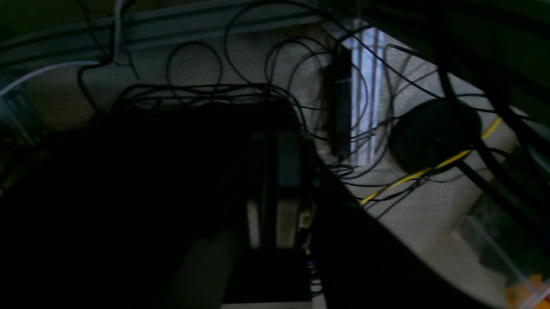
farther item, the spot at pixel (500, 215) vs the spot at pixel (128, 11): The spot at pixel (500, 215).
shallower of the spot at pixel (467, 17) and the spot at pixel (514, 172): The spot at pixel (467, 17).
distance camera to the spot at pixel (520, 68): 15.6 cm.
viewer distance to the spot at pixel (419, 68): 62.4 cm.
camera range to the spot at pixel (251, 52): 61.0 cm.
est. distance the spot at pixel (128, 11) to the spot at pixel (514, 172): 104.8 cm.
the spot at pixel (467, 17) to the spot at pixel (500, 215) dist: 82.2 cm.
